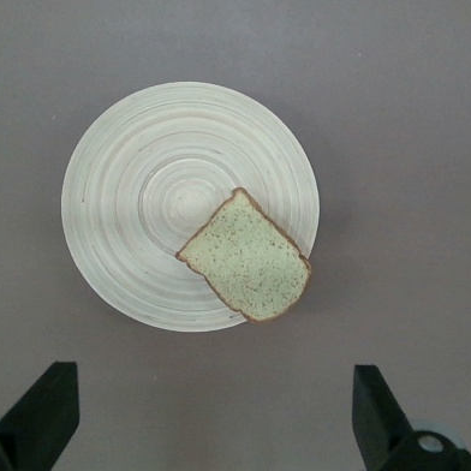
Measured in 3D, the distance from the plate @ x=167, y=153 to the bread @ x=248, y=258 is sixteen centimetres.
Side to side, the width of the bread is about fourteen centimetres.
